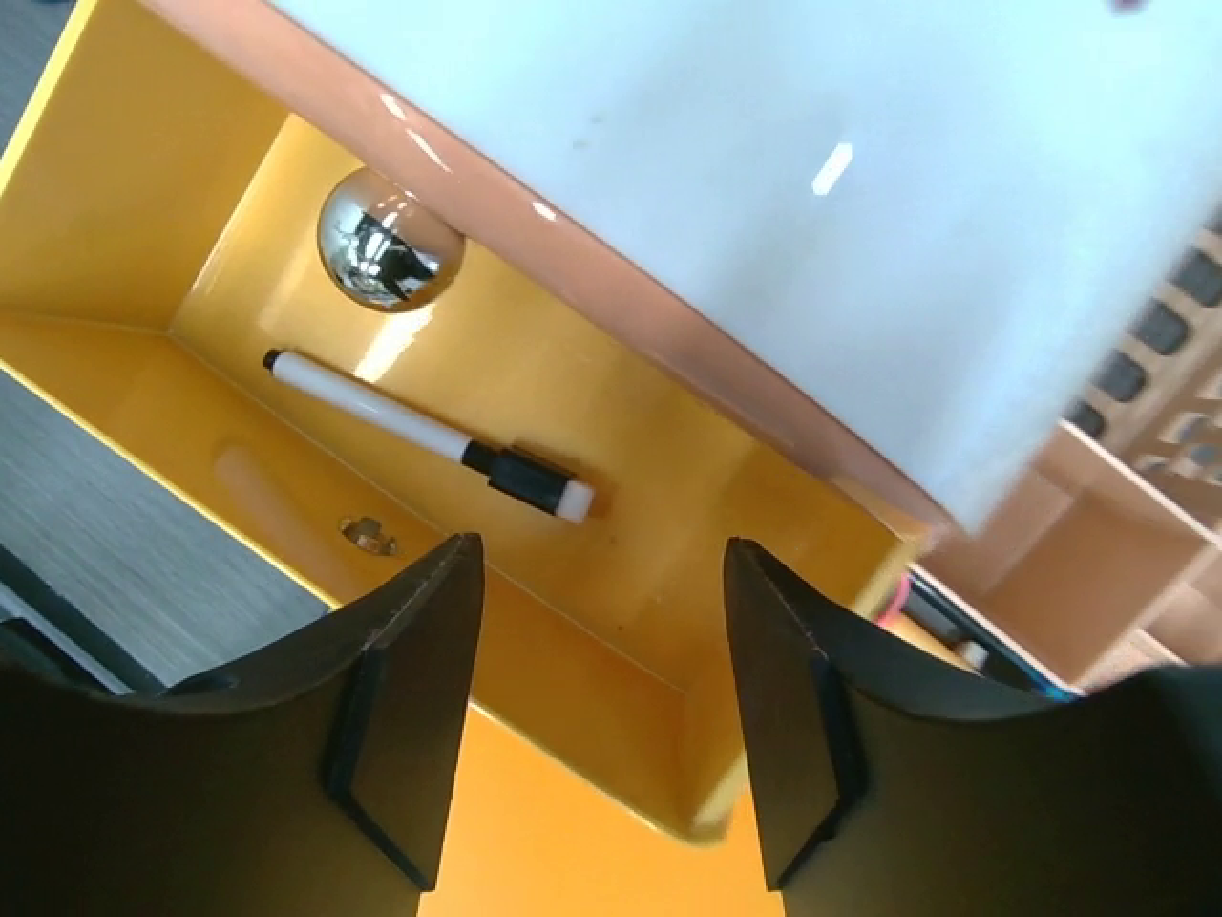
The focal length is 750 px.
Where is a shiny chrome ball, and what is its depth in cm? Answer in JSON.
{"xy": [386, 239], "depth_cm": 21.2}
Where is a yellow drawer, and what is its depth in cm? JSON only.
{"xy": [153, 191], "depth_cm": 20.2}
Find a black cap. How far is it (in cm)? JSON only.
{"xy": [526, 478], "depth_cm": 22.1}
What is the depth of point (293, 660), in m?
0.081
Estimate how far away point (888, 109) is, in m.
0.075
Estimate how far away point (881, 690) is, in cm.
7.1
